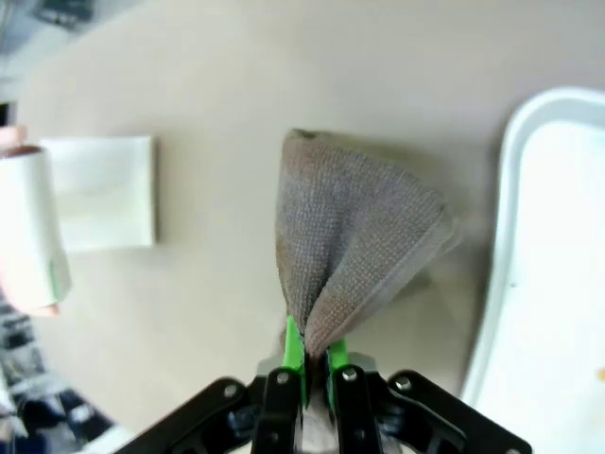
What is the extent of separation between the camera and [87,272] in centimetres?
39.8

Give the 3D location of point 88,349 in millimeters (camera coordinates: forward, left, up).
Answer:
(440, 330, -178)

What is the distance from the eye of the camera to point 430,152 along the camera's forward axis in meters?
0.21

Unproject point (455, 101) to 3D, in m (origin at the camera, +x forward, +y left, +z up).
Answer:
(0.194, -0.096, 0.083)

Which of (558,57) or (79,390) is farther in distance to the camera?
(79,390)

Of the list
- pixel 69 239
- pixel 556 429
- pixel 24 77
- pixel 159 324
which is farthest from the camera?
pixel 24 77

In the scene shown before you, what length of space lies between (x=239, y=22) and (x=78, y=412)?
2.27m

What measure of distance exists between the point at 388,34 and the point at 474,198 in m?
0.12

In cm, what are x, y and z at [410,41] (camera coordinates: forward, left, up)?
(19.7, -7.1, 12.7)

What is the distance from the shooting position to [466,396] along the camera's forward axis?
0.19 meters

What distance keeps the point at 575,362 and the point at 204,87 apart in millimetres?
362

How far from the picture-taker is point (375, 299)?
116 millimetres

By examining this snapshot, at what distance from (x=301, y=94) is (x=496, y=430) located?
0.23 m

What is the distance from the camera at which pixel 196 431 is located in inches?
3.24

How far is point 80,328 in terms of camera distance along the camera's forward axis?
0.44 metres

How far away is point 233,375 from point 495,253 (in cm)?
25.4

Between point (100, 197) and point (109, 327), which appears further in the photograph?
point (109, 327)

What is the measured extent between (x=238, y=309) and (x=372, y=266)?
7.94 inches

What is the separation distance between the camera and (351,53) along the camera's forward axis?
0.21 meters

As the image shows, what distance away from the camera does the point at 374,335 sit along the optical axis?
0.786 ft

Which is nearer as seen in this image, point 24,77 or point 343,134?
point 343,134

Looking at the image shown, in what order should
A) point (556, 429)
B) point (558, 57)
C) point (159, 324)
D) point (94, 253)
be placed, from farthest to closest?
1. point (94, 253)
2. point (159, 324)
3. point (556, 429)
4. point (558, 57)

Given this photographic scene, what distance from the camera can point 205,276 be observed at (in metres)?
0.30
